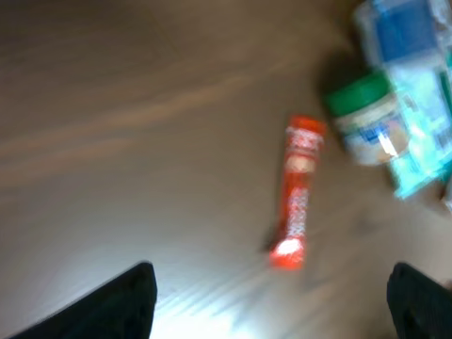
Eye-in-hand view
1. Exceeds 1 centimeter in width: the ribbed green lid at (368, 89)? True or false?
true
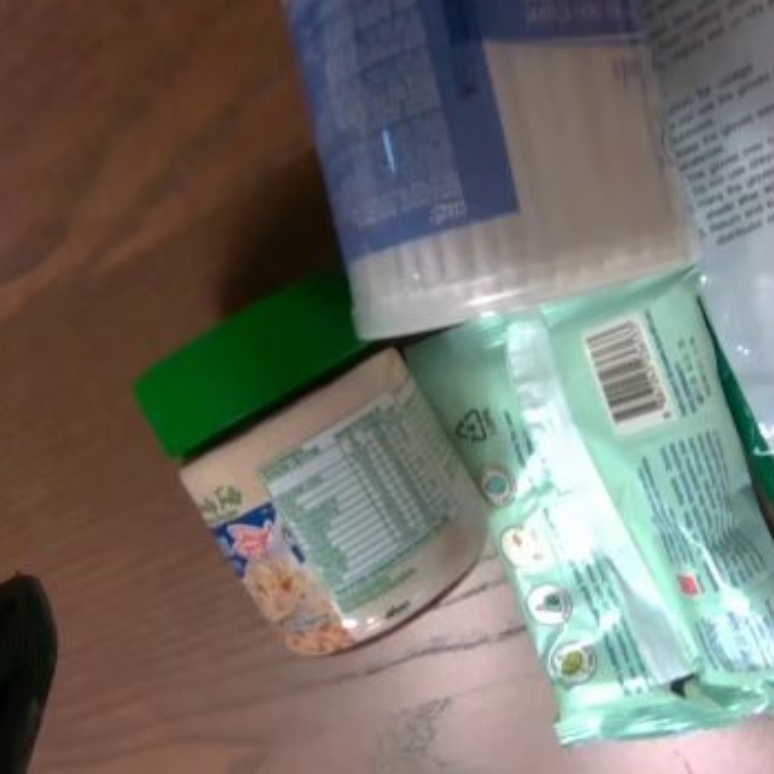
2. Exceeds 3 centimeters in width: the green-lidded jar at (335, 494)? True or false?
true
